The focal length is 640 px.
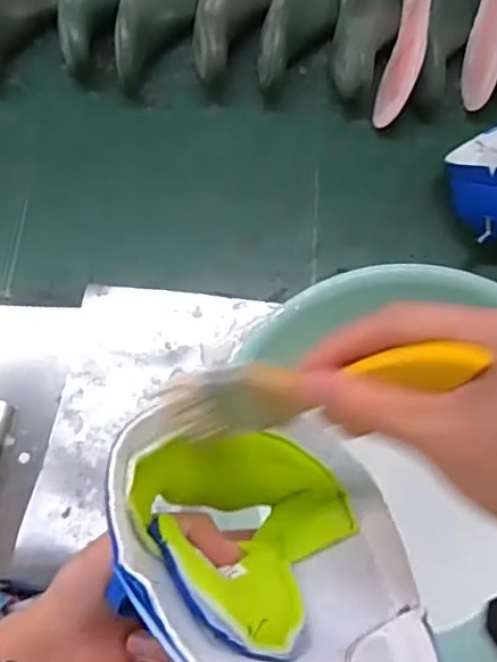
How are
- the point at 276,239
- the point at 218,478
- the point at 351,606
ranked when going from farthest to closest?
1. the point at 276,239
2. the point at 218,478
3. the point at 351,606

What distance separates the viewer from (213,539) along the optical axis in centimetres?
33.0

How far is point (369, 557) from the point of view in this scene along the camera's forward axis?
0.312 m

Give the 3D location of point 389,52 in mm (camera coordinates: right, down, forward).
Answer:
(159, -315, 707)

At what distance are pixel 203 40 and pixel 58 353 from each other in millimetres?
362

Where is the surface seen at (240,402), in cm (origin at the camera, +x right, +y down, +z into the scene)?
(-0.3, 3.3, 30.2)

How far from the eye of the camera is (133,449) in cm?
29.1

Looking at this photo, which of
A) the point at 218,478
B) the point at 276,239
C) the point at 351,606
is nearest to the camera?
the point at 351,606

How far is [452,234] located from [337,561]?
451 mm

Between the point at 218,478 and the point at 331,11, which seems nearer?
the point at 218,478

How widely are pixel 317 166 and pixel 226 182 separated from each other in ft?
0.327

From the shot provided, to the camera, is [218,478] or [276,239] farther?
[276,239]

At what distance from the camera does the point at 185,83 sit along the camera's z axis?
73.2 centimetres

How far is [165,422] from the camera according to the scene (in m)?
0.302

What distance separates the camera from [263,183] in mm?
685

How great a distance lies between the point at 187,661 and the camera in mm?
206

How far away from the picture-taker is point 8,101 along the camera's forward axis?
0.727 meters

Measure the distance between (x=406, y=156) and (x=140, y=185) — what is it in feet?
0.957

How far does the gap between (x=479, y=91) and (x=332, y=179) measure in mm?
194

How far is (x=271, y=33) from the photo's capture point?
2.182 ft

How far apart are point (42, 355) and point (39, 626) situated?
13.21 inches

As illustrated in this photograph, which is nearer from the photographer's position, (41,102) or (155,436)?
(155,436)

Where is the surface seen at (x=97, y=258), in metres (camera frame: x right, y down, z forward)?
(-0.155, -0.075, 0.673)
